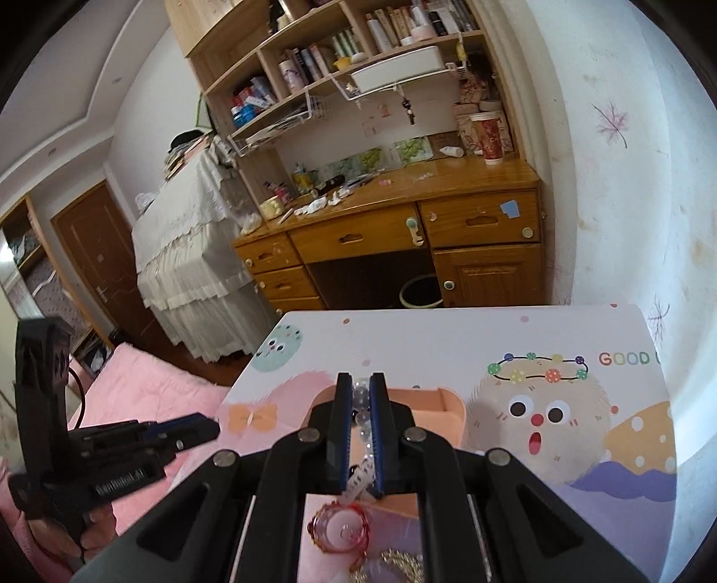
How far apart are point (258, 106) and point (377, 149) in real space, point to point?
59.7 centimetres
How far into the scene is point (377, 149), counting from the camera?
112.2 centimetres
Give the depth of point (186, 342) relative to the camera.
183.5 centimetres
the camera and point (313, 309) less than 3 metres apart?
yes
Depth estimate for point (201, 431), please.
15.8 centimetres
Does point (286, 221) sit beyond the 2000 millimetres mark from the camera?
no
